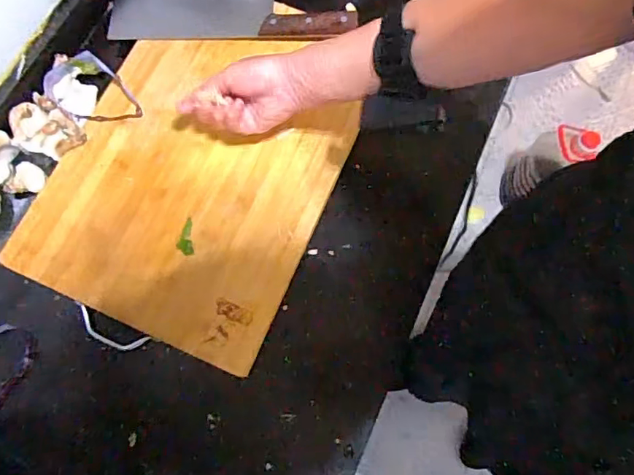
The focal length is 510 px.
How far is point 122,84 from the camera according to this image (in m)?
0.58

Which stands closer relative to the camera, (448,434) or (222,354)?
(222,354)

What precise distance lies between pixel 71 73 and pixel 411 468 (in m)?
1.07

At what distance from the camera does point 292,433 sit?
52.0 centimetres

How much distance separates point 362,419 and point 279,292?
15.6 cm

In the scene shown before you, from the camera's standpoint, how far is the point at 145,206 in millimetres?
552

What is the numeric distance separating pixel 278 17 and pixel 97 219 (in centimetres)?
31.8

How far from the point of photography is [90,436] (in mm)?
491

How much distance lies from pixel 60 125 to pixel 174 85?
0.14 meters

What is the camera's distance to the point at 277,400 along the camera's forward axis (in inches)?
20.74

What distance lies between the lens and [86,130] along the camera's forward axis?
0.57m

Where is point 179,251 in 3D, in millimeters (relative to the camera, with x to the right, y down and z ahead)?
(-146, 14, 538)

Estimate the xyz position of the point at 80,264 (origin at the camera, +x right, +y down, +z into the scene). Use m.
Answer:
(-0.248, 0.028, 0.527)

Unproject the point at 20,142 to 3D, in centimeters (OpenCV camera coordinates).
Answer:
(-33.6, -10.8, 56.3)

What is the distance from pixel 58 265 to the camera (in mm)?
525

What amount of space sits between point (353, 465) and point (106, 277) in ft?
1.03

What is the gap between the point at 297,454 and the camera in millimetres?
515

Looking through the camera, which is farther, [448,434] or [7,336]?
[448,434]

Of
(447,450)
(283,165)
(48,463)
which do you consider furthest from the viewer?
(447,450)

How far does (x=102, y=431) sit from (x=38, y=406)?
0.07 m

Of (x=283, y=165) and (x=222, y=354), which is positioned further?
(x=283, y=165)

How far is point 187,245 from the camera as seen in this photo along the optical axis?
539 mm

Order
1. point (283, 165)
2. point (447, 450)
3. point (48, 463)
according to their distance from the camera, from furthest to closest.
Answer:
1. point (447, 450)
2. point (283, 165)
3. point (48, 463)
